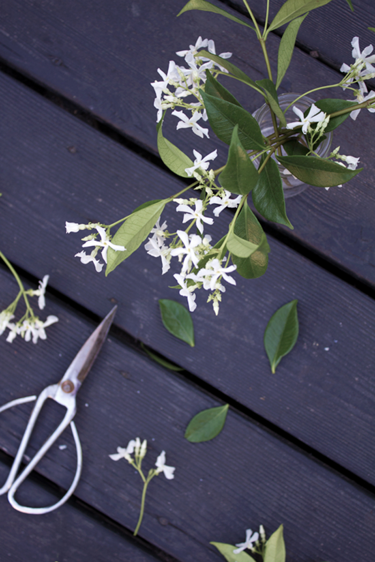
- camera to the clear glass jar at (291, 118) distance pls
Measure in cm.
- The camera is 46.7 centimeters from the clear glass jar at (291, 118).
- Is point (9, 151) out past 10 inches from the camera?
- yes
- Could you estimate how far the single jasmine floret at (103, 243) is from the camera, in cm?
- Maybe 32.6 centimeters.
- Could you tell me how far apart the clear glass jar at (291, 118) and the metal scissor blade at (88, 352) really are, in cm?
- Around 27.5 centimeters.
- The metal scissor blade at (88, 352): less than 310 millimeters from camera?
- no
